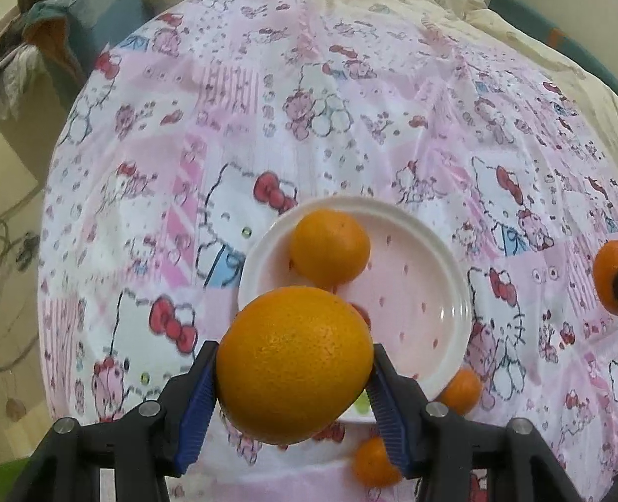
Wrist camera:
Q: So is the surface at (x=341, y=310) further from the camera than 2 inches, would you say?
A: yep
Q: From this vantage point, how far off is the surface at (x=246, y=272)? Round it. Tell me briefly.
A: It's 9 inches away.
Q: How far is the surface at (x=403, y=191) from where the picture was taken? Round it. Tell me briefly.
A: Estimated at 13 inches.
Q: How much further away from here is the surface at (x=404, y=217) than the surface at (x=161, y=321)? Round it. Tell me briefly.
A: Around 3 inches deeper.
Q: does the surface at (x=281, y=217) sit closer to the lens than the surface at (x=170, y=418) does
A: nope
